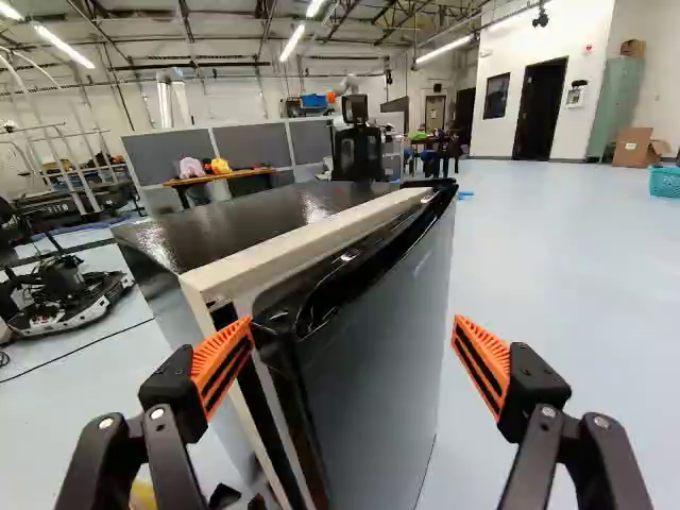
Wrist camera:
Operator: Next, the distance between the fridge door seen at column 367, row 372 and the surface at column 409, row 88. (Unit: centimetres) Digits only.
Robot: 861.6
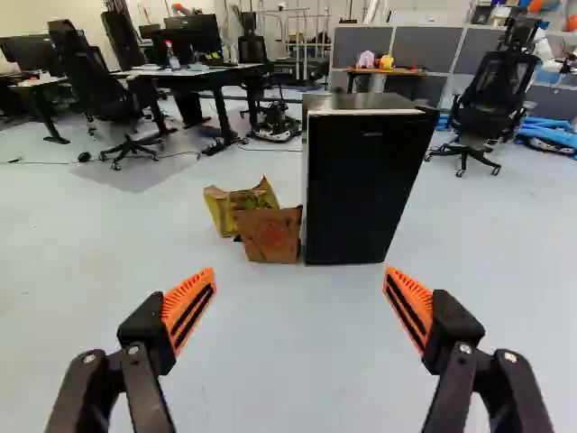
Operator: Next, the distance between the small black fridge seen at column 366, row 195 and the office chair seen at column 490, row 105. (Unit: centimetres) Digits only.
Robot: 181.8
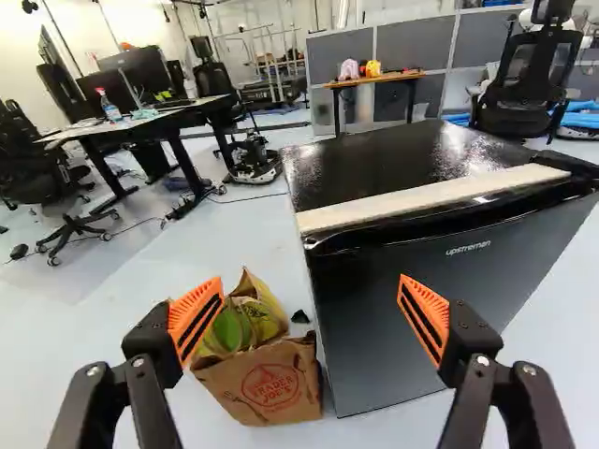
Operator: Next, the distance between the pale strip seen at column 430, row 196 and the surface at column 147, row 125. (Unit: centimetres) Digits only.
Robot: 179.1
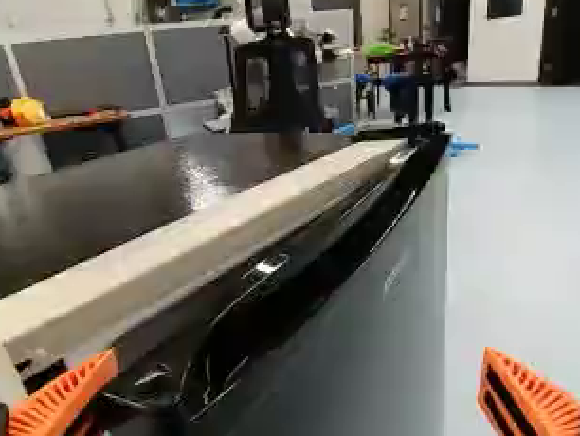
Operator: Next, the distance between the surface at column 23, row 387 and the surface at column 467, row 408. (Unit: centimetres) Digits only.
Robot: 117.3
